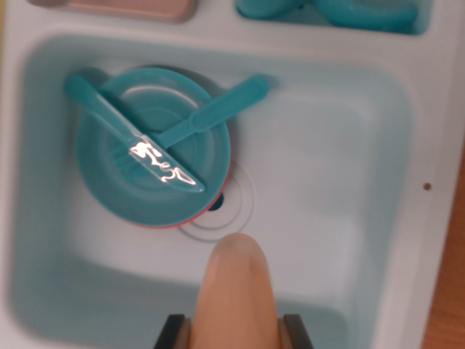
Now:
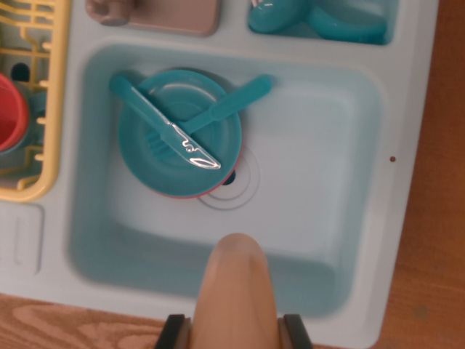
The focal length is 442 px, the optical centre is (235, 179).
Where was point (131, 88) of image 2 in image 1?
[90, 90]
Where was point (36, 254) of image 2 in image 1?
out of view
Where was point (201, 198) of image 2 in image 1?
[182, 227]
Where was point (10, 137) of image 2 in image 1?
out of view
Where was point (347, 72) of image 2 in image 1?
[367, 70]
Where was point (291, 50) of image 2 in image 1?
[293, 41]
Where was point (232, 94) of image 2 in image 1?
[218, 99]
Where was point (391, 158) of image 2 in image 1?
[426, 186]
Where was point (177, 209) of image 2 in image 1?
[152, 240]
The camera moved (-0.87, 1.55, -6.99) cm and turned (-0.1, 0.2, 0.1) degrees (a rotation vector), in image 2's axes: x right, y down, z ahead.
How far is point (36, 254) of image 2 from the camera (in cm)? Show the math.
Match in image 1: out of view, so can't triangulate
Depth by eye ≈ 31.6 cm
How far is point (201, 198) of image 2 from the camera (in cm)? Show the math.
Match in image 1: (182, 227)
Lens distortion: small
Without the rotation = (182, 227) rotated by (0.1, -0.2, -0.1) degrees = (181, 226)
Disparity in y = 226 − 198 = 28 px
Pixels from centre = 226 − 179 = 47 px
Depth = (focal length × move down − pixels from centre × move ahead) / disparity = (442 × 1.55 − 47 × (-6.99)) / 28 = (685.1 − (-328.53)) / 28 = 1013.63 / 28 = 36.2 cm
